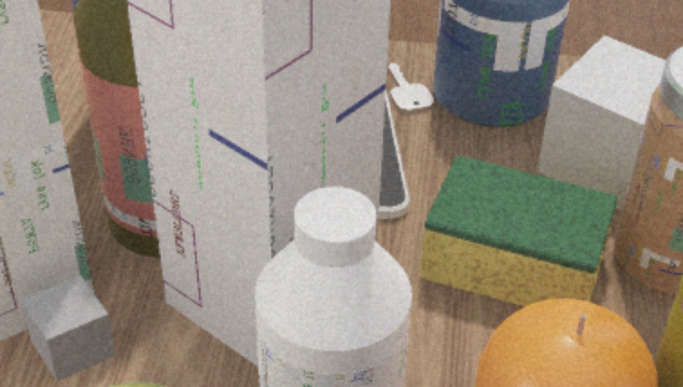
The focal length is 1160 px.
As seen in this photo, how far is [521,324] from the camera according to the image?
481 millimetres

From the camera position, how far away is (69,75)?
28.19 inches

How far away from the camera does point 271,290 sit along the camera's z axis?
0.443 m

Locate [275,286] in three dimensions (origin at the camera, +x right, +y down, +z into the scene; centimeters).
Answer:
(-2.5, 3.5, 44.2)

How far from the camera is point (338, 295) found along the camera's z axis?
42.9 centimetres

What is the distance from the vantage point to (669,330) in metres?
0.485

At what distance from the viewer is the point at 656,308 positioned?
580 millimetres

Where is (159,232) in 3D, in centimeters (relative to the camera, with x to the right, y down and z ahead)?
(-8.3, 1.8, 54.3)

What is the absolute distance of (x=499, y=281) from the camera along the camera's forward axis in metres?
0.572

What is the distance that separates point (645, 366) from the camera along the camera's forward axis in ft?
1.548

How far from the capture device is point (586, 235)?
1.837 ft

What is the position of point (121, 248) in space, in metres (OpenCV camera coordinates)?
(-0.112, 0.029, 0.605)
